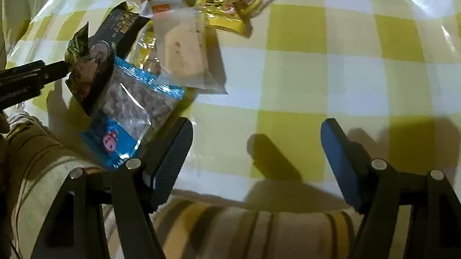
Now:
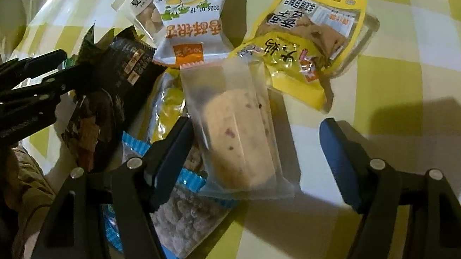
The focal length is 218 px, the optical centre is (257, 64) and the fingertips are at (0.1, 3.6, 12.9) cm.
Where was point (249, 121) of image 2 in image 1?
[190, 39]
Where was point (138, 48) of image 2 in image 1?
[129, 13]
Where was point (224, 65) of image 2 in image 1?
[179, 13]
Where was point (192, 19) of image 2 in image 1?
out of view
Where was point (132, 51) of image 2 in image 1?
[125, 15]
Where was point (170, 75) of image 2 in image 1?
[148, 25]
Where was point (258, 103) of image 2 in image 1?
[196, 29]
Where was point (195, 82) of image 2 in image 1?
[161, 23]
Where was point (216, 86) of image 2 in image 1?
[173, 24]
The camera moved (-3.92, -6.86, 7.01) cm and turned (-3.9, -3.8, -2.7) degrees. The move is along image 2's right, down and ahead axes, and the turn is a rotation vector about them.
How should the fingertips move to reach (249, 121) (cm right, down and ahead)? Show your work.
Match in image 1: (190, 39)
Lens distortion: small
Without the rotation = (190, 39) rotated by (3.9, 3.8, 2.7) degrees = (206, 22)
Parallax in y = 22 - 121 = -99 px
Pixels from centre = 22 - 64 = -42 px
Depth = (focal length × move down - pixels from centre × move ahead) / parallax = (218 × (-6.86) - (-42) × 7.01) / (-99) = (-1495.48 - (-294.42)) / (-99) = -1201.06 / (-99) = 12.1 cm
Right of the camera = (x - centre x) × depth / focal length = (249 - 257) × 12.1 / 218 = -0.4 cm
Down from the camera = (y - centre y) × depth / focal length = (121 - 64) × 12.1 / 218 = 3.2 cm
From the fingertips = (right, down, depth) - fingertips = (-0.4, 3.2, 12.1) - (0.1, 3.6, 12.9) = (-0.5, -0.4, -0.8) cm
Is that point where the fingertips would close? yes
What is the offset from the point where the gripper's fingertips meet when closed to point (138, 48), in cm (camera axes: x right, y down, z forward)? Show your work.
Match in image 1: (129, 13)
Lens distortion: too large to triangulate
Depth ≈ 15.0 cm
Right of the camera ≈ -9.2 cm
Down from the camera ≈ -1.2 cm
From the fingertips = (right, down, depth) - fingertips = (-9.2, -1.2, 15.0) - (0.1, 3.6, 12.9) = (-9.3, -4.8, 2.1) cm
Is that point where the fingertips would close? no
